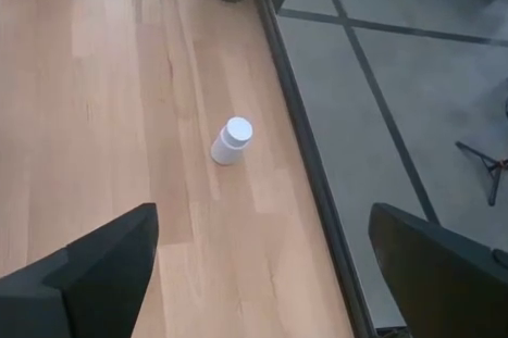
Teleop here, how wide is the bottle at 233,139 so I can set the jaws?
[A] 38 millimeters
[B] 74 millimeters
[A]
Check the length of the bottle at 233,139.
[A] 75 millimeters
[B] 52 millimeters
[A]
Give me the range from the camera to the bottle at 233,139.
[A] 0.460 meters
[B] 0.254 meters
[A]
